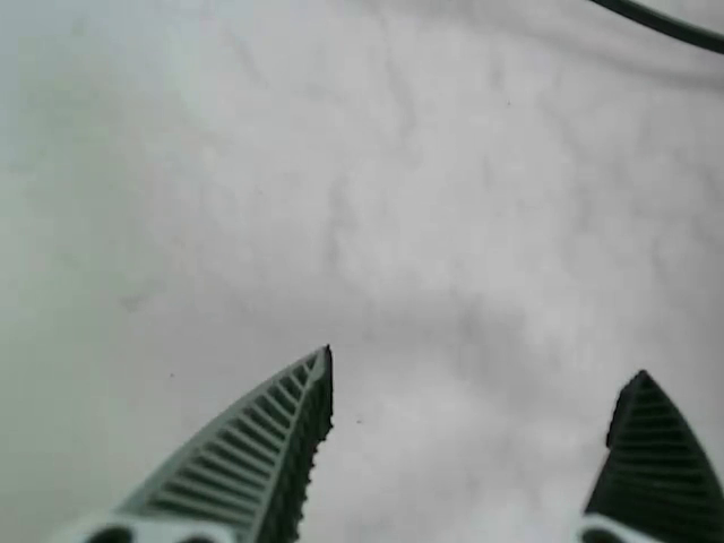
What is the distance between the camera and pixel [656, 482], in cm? Pixel [656, 482] sits about 8.6 cm away.
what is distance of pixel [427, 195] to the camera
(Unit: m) Approximately 0.151 m.
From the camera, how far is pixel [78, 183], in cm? 16.5 cm or so.
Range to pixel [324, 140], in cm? Roughly 15.4 cm from the viewpoint.
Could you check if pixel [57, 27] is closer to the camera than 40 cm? yes
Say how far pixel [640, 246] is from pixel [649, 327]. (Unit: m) I get 0.023 m.
